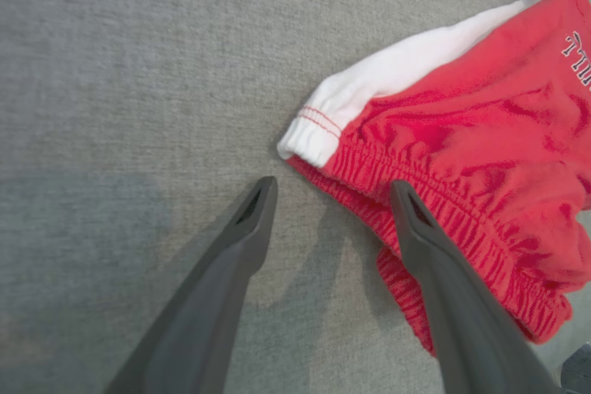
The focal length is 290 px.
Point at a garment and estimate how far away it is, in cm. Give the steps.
Pixel: (501, 133)
Endpoints: (432, 50), (559, 327)
Size in the image = sqrt((559 - 432)^2 + (327 - 50)^2) = 305 px
Physical size ≈ 14.1 cm
Distance = focal length * physical size / size in the image = 290 * 14.1 / 305 = 13.4 cm
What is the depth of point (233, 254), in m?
0.072
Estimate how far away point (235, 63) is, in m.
0.100
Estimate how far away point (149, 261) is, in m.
0.086
